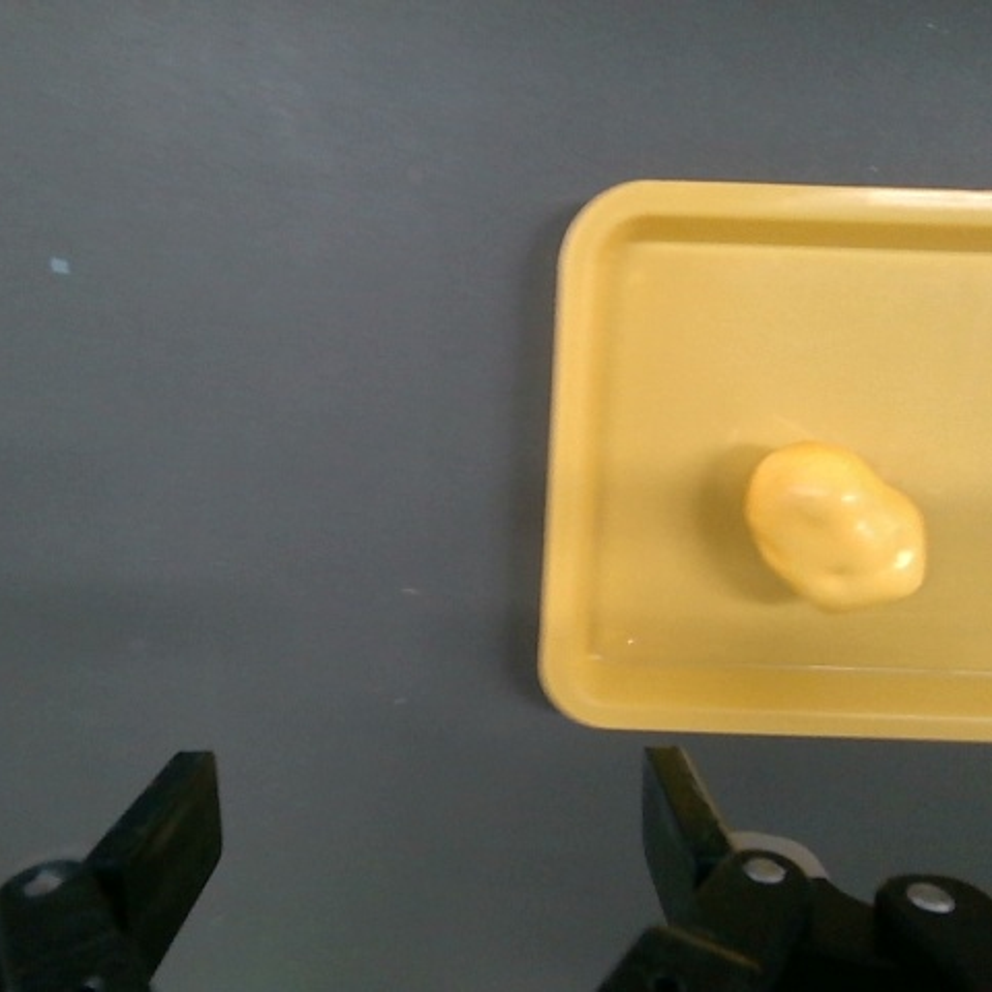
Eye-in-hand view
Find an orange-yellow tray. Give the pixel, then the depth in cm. (569, 476), 37.8cm
